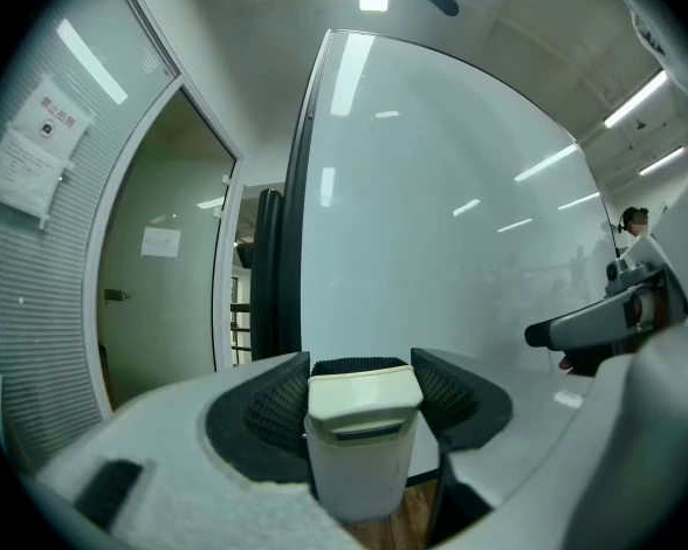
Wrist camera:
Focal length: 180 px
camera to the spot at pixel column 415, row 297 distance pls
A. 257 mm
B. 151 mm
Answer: B. 151 mm
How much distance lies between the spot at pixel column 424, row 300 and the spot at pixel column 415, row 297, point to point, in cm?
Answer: 0.9 cm
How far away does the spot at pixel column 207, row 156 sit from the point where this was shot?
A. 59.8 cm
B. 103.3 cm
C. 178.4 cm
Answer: B. 103.3 cm
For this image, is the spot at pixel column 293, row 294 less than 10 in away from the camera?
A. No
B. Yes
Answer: B. Yes
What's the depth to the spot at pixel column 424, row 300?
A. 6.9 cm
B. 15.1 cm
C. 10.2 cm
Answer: B. 15.1 cm
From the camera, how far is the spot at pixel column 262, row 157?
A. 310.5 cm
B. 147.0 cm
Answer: B. 147.0 cm
